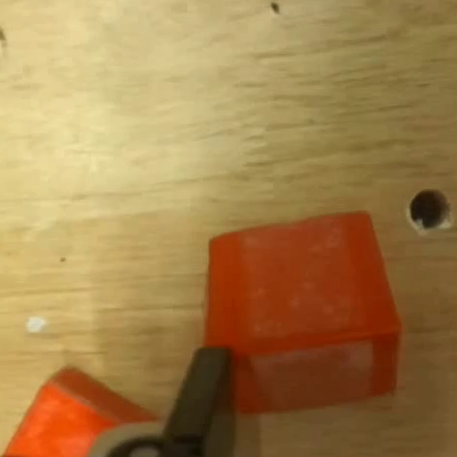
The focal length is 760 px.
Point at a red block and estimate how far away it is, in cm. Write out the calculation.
Pixel: (299, 297)
Endpoints: (206, 331), (391, 299)
Size in pixels = √((391 - 206)² + (331 - 299)²) = 188 px
True size ≈ 4.0 cm
Depth = focal length × true size / size in pixels = 760 × 4.0 / 188 = 16.2 cm
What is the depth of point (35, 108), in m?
0.183
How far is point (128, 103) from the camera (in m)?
0.183
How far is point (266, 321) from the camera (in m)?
0.159
